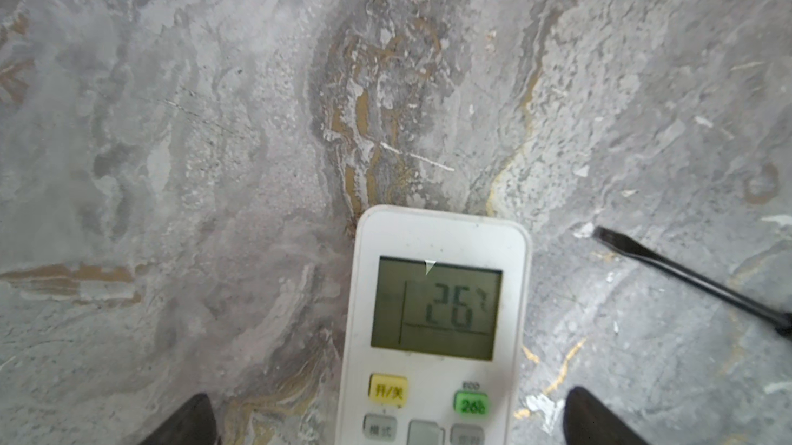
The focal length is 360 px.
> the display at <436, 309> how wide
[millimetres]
roughly 27 mm
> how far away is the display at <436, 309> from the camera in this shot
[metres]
roughly 0.115 m
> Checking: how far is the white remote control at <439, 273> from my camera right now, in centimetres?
roughly 11.4 cm
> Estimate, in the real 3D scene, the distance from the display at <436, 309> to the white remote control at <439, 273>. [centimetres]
roughly 1.1 cm
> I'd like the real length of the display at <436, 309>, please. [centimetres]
roughly 3.8 cm
